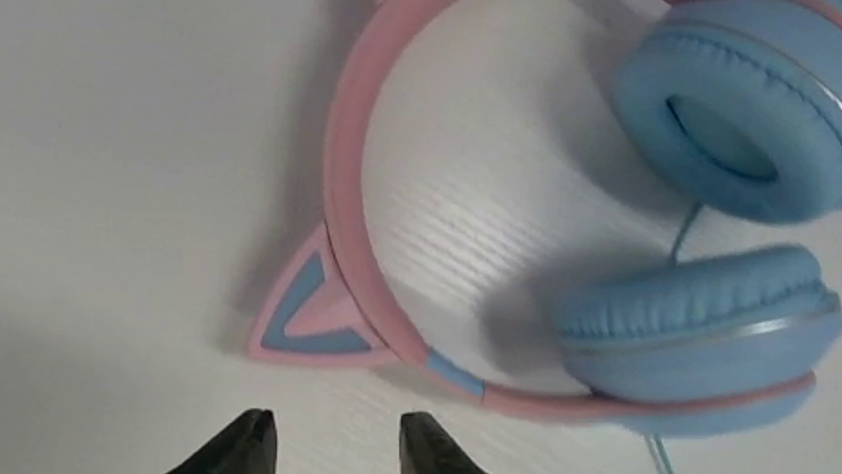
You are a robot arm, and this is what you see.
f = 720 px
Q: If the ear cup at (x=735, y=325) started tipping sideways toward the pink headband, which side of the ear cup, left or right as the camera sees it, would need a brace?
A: left
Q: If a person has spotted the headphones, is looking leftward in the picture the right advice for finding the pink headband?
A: yes
